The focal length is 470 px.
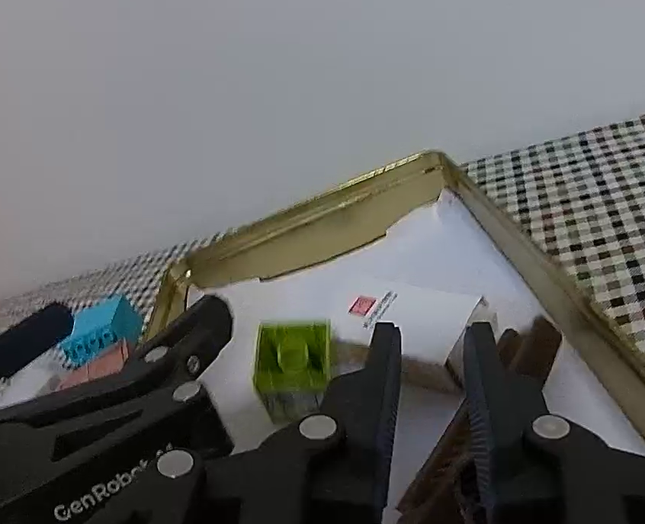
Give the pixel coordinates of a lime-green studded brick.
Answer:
(294,356)

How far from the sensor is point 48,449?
0.109 meters

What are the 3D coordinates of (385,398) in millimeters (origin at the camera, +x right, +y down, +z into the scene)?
(12, 28, 94)

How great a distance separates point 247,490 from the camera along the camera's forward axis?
68 millimetres

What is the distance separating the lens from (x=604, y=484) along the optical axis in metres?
0.058

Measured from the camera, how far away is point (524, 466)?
69 millimetres

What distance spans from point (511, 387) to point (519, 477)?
1.01 inches

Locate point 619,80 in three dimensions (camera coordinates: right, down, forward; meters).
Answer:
(0.241, -0.149, 0.312)

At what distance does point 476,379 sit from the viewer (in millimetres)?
95

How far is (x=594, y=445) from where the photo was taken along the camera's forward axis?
2.64 inches

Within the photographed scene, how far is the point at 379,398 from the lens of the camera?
93 millimetres

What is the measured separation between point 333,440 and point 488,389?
3.3 cm

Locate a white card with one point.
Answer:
[414, 319]

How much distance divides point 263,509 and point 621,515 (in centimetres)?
5.2

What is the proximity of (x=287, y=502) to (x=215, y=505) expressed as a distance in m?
0.014

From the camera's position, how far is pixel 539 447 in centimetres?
6.9
